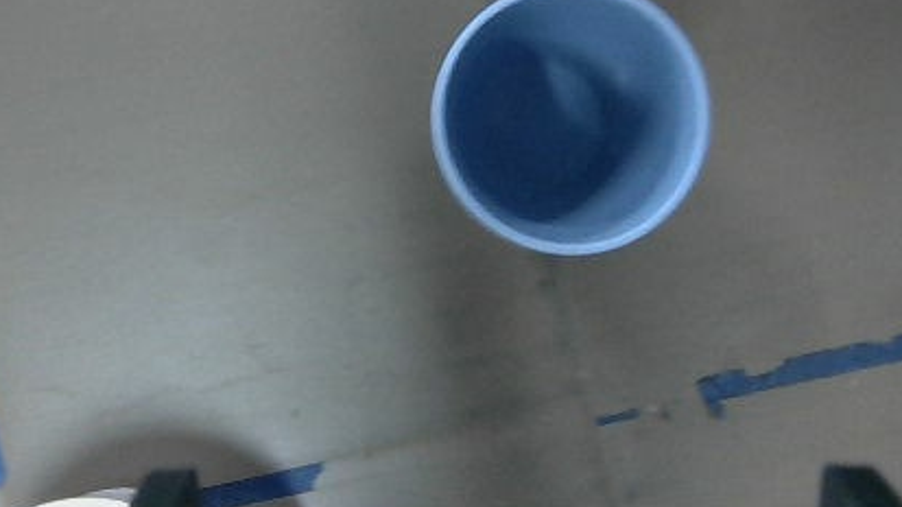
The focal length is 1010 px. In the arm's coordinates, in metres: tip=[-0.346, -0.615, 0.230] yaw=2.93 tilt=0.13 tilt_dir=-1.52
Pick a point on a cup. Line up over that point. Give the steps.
Cup: at (568, 105)
Where the gripper would land: (490, 276)
Offset right in the picture ~ 0.031 m
Offset up in the picture ~ 0.065 m
Picture right, in the arm's axes = (cos(yaw), sin(yaw)) = (cos(2.93), sin(2.93)) = (-0.978, 0.210)
Picture up, in the arm's axes = (-sin(yaw), cos(yaw)) = (-0.210, -0.978)
Move = offset right * picture right + offset up * picture up = 0.031 * (-0.978, 0.210) + 0.065 * (-0.210, -0.978) = (-0.044, -0.057) m
Target = tip + move = (-0.346, -0.615) + (-0.044, -0.057) = (-0.390, -0.672) m
Distance to move = sqrt((-0.044)**2 + (-0.057)**2) = 0.072 m
Already lined up (within 0.02 m)? 0.072 >= 0.02, so no
